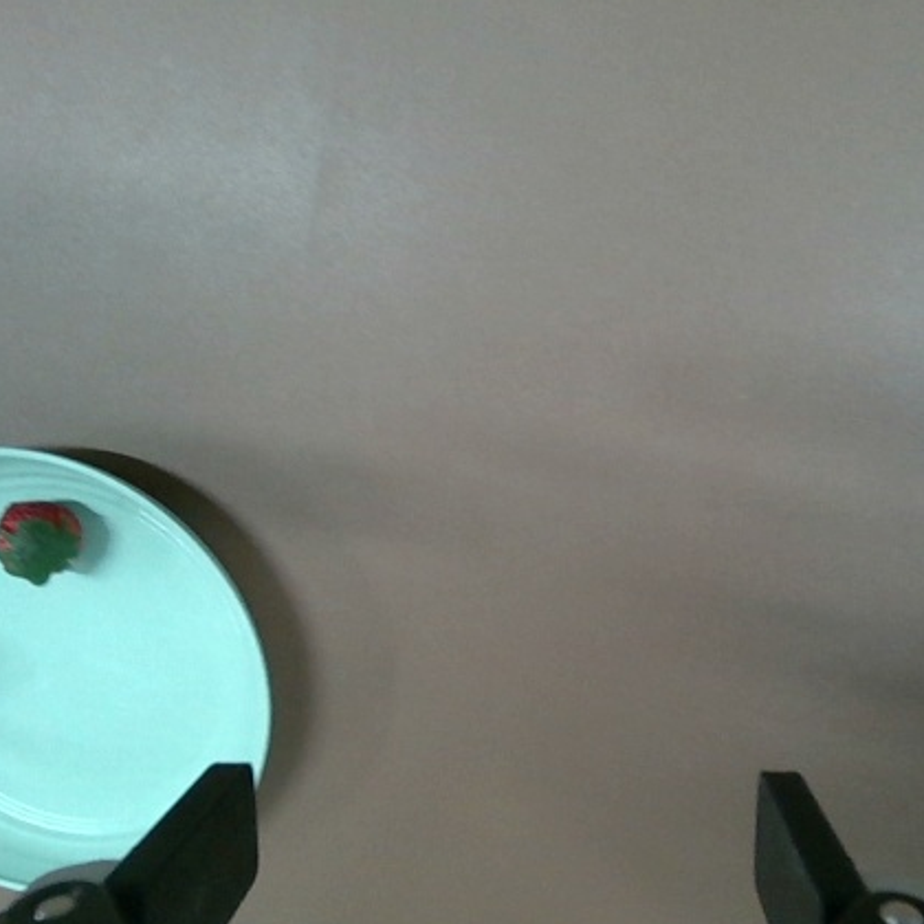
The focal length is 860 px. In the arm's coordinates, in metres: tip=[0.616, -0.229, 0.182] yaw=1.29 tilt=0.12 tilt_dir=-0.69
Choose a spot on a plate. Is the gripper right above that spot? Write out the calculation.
Plate: at (135, 729)
Where the gripper would land: (557, 558)
Error right in the image ~ -0.186 m
Error up in the image ~ -0.077 m
Image right, in the arm's axes = (cos(yaw), sin(yaw)) = (cos(1.29), sin(1.29)) = (0.277, 0.961)
Image up, in the arm's axes = (-sin(yaw), cos(yaw)) = (-0.961, 0.277)
Move = error right * image right + error up * image up = -0.186 * (0.277, 0.961) + (-0.077) * (-0.961, 0.277) = (0.022, -0.200) m
Goal = tip + move = (0.616, -0.229) + (0.022, -0.200) = (0.638, -0.429) m
Length of the move = sqrt(0.022**2 + (-0.200)**2) = 0.201 m
Lined up (within 0.02 m)? 0.201 >= 0.02, so no
